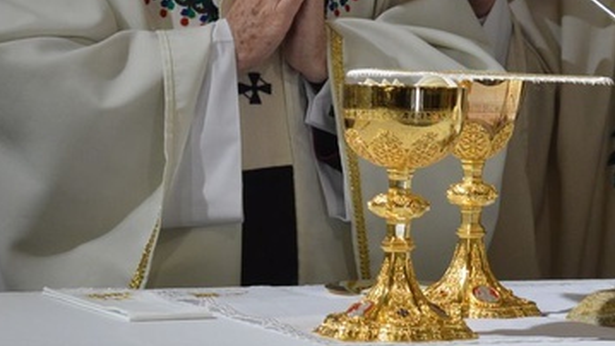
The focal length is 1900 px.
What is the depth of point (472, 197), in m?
2.258
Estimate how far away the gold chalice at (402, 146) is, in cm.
203.3
